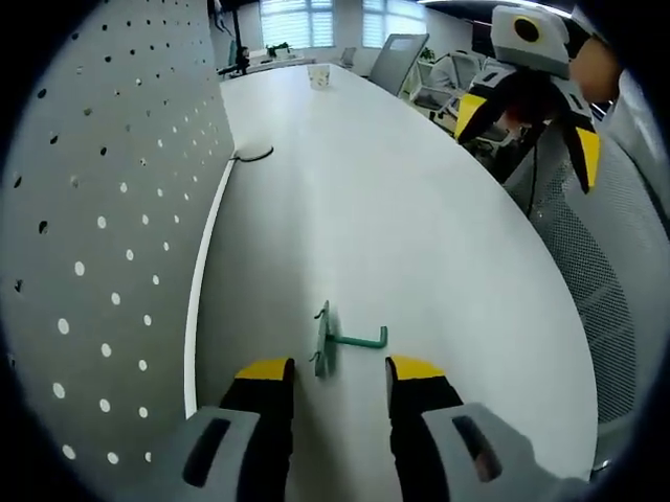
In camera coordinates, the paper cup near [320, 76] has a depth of 486 millimeters.
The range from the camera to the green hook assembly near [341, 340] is 126 millimeters.
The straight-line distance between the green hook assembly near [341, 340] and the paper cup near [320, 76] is 674 millimeters.
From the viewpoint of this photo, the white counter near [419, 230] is 183 millimeters away.
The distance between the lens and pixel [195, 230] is 155 millimeters.
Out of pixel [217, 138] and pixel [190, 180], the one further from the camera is pixel [217, 138].
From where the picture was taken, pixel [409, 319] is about 138 millimeters away.
